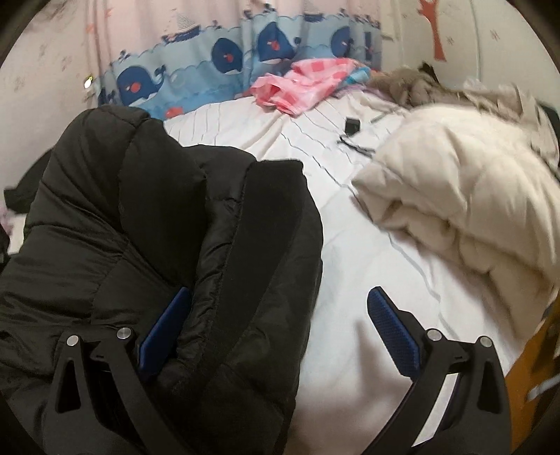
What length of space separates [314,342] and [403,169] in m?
0.202

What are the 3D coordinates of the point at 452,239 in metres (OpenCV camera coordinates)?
(0.193, 0.011, 0.190)

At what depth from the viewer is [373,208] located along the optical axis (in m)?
0.260

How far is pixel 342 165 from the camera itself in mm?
439

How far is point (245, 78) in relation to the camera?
3.289ft

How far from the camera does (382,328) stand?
0.097 m

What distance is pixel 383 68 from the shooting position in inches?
44.09

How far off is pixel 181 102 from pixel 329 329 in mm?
1383

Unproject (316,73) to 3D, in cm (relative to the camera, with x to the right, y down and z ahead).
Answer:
(17.7, -78.3, 87.9)

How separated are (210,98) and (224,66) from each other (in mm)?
223

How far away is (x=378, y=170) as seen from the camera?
9.00 inches

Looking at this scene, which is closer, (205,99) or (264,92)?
(264,92)

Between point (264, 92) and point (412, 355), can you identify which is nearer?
point (412, 355)

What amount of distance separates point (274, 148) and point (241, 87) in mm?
911

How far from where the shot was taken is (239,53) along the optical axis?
3.275 feet

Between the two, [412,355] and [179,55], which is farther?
[179,55]

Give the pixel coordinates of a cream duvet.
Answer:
[462,195]

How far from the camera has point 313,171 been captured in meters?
0.439
